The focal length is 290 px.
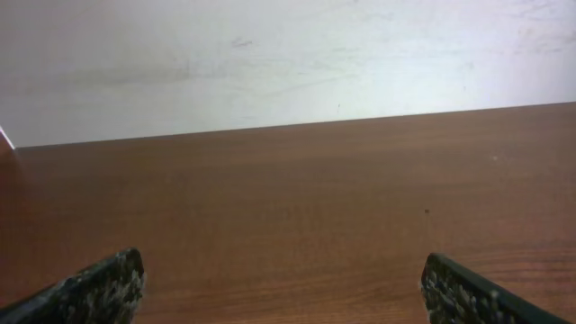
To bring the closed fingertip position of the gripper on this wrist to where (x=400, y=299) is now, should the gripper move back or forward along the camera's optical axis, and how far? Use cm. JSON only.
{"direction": "forward", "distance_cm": 16.8}

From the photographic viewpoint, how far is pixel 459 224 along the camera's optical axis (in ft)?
1.11

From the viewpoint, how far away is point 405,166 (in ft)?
1.50

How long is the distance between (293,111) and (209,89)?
177 millimetres

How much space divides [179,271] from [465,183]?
1.274ft

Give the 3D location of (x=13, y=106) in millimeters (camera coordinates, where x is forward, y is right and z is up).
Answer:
(583, -555, 112)

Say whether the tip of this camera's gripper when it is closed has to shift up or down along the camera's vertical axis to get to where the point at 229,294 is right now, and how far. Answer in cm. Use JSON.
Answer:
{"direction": "down", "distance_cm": 9.3}

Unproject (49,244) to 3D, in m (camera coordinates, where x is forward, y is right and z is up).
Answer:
(0.358, -0.297, -0.101)

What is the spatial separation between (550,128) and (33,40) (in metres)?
0.96

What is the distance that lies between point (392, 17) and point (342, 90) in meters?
0.16

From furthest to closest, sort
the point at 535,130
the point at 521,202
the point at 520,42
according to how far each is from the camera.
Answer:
the point at 520,42 > the point at 535,130 > the point at 521,202

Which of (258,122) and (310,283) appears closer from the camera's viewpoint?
(310,283)

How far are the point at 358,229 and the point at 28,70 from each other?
2.181ft

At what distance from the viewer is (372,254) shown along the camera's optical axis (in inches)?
12.22

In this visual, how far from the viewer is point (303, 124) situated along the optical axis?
2.057 feet

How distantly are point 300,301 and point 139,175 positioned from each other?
0.36m

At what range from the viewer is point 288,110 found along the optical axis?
24.27 inches

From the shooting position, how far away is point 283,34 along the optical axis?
0.54 m

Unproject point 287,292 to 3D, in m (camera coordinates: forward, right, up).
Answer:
(0.277, -0.001, -0.124)

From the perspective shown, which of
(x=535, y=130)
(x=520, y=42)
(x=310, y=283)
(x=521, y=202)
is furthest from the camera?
(x=520, y=42)

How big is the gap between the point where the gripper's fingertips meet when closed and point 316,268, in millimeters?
220

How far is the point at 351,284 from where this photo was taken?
28.0cm

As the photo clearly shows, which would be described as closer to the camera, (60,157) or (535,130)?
(535,130)

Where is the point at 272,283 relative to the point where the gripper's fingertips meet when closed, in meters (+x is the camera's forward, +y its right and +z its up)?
(0.192, -0.015, -0.086)

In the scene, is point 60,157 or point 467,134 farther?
point 60,157

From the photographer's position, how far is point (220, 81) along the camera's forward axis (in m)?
0.58

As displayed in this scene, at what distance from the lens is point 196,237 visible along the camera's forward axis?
0.35 m
